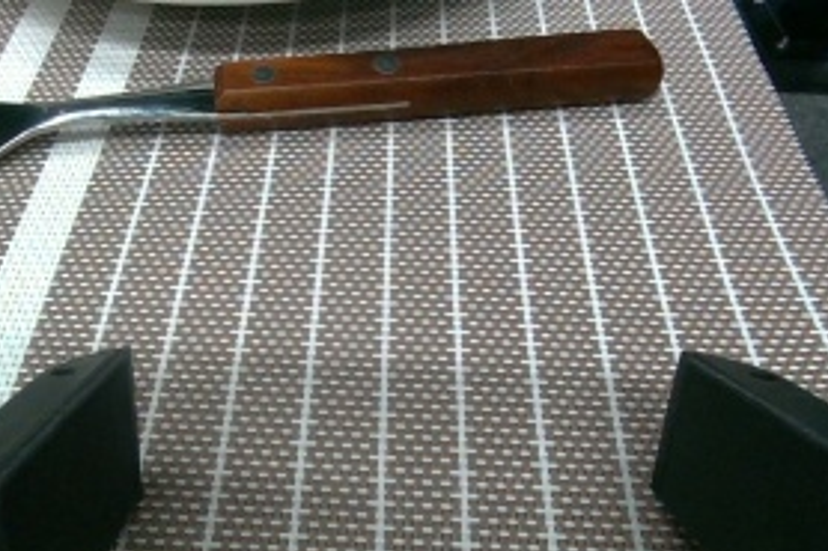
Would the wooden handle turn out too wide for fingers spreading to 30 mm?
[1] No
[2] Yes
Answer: [1]
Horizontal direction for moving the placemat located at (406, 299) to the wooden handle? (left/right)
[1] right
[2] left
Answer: [1]
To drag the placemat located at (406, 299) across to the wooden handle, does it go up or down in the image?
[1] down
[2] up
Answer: [2]
